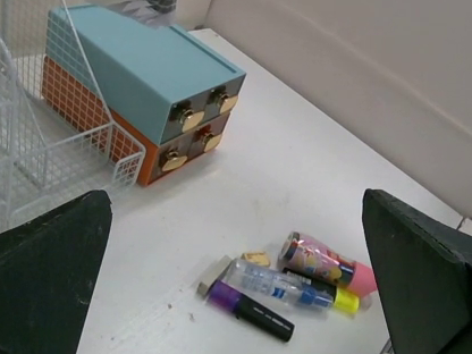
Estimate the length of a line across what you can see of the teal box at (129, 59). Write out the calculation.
Real size ≈ 24.6 cm
Endpoints: (56, 9), (213, 117)
Size in pixels = sqrt((213 - 56)^2 + (117 - 9)^2) = 191 px
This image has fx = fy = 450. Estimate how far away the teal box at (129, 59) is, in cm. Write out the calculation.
Distance = focal length * real size / size in pixels = 450 * 24.6 / 191 = 58.0 cm
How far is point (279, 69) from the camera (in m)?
1.002
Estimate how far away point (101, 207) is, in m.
0.141
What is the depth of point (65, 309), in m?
0.113
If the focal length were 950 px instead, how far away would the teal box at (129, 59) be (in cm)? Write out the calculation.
Distance = focal length * real size / size in pixels = 950 * 24.6 / 191 = 122.4 cm
